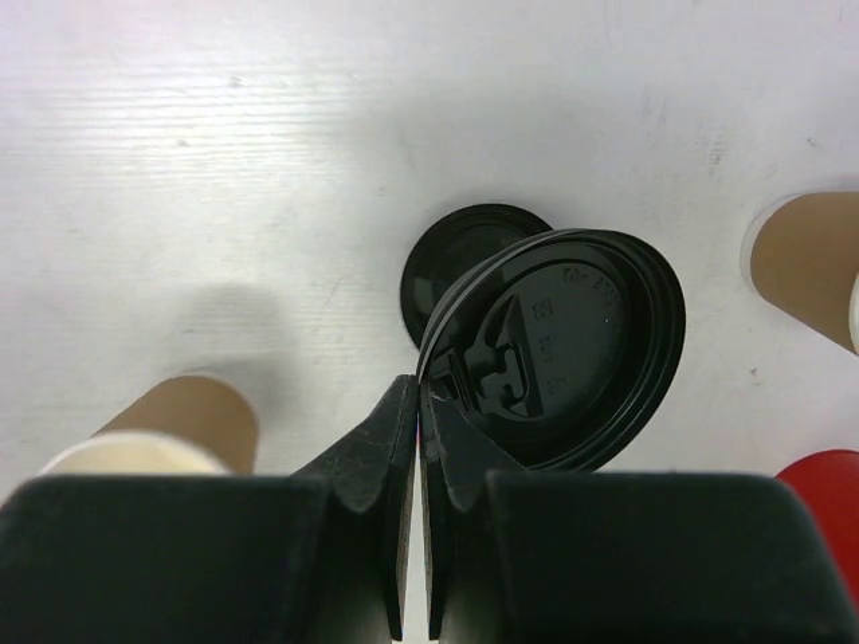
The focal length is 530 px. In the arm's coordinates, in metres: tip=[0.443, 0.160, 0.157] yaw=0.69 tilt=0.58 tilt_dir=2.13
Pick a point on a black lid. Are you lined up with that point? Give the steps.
Black lid: pixel (553, 345)
Spot straight below the gripper: (398, 284)
Error right in the picture ≈ 0.044 m
Error up in the picture ≈ 0.005 m (as if seen from straight overhead; perspective puts the point's pixel below the landing spot)
Picture right, in the arm's axes = (cos(yaw), sin(yaw)) = (cos(0.69), sin(0.69)) = (0.771, 0.637)
Picture up, in the arm's axes = (-sin(yaw), cos(yaw)) = (-0.637, 0.771)
Move = error right * picture right + error up * picture up = 0.044 * (0.771, 0.637) + 0.005 * (-0.637, 0.771) = (0.031, 0.032) m
Goal = tip + move = (0.443, 0.160) + (0.031, 0.032) = (0.474, 0.192) m
Distance to move = sqrt(0.031^2 + 0.032^2) = 0.045 m
Lined up (within 0.02 m)? 0.045 >= 0.02, so no
